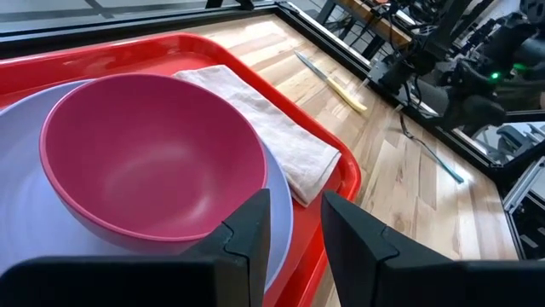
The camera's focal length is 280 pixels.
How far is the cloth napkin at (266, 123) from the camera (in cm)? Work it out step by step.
True size ≈ 23.8 cm
Endpoints: (209, 66), (324, 182)
Size in pixels = √((324 - 209)² + (182 - 66)²) = 163 px
Depth = focal length × true size / size in pixels = 280 × 23.8 / 163 = 40.9 cm
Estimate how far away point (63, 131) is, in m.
0.176
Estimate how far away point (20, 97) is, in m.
0.259
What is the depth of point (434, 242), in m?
0.420
